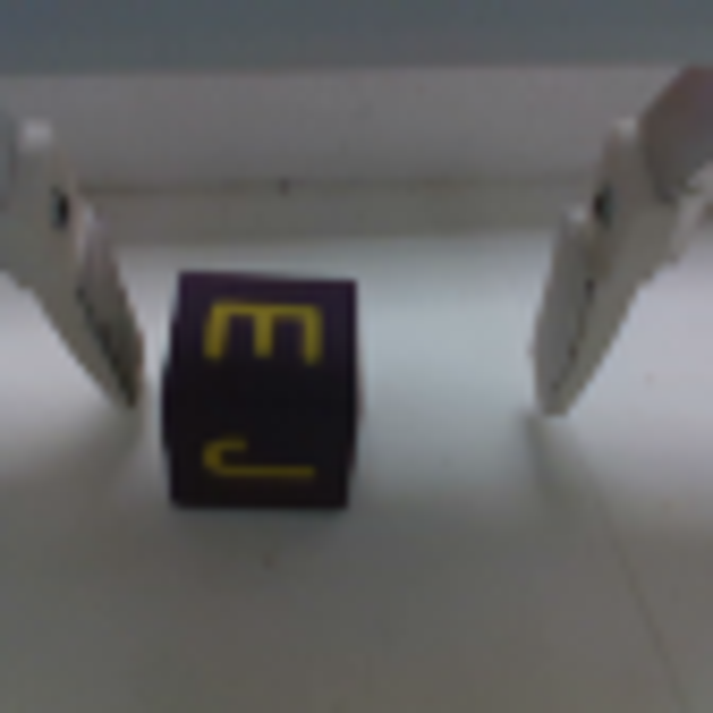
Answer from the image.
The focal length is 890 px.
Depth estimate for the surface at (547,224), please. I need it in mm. 246 mm.
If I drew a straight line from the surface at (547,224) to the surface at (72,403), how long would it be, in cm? 13.4 cm.
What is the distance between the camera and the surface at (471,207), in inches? 9.8 in.
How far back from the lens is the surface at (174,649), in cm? 15.4 cm.
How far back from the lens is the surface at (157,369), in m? 0.197 m.
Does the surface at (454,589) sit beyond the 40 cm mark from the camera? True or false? False.
